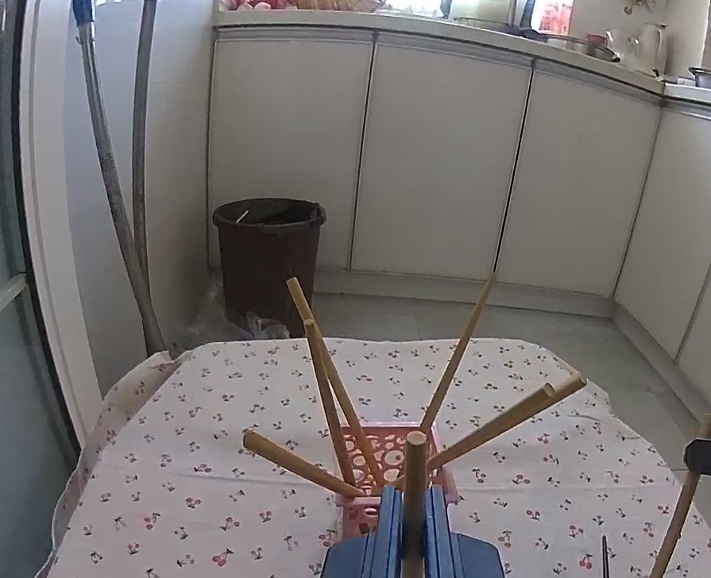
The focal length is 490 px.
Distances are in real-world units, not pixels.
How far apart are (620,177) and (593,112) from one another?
209 mm

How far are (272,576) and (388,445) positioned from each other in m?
0.137

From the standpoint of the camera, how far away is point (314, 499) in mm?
397

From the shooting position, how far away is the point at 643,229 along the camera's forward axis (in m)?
1.238

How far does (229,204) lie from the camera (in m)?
1.174

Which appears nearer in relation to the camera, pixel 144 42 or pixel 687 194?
pixel 144 42

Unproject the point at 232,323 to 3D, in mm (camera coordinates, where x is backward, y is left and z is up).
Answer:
(-1096, 281, -72)

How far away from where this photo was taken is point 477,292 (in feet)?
4.587

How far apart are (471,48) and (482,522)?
1.114 m

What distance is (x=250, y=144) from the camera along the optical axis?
122.2 cm

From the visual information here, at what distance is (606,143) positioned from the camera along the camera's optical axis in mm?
1192

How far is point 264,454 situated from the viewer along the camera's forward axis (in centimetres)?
20.2

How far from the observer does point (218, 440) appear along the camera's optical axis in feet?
1.515

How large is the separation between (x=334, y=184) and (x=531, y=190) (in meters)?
0.525

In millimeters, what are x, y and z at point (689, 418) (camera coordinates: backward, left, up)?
(-963, -810, -287)

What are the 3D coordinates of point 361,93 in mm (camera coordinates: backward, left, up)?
(-1169, -4, 496)

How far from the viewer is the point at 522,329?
51.83 inches

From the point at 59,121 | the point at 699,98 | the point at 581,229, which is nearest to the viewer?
the point at 59,121

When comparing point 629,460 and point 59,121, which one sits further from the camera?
point 629,460

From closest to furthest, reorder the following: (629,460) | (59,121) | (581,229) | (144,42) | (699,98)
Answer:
(59,121), (629,460), (144,42), (699,98), (581,229)

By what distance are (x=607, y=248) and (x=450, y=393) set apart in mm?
1028

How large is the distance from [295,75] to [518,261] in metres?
0.795

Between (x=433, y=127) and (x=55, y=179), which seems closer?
(x=55, y=179)
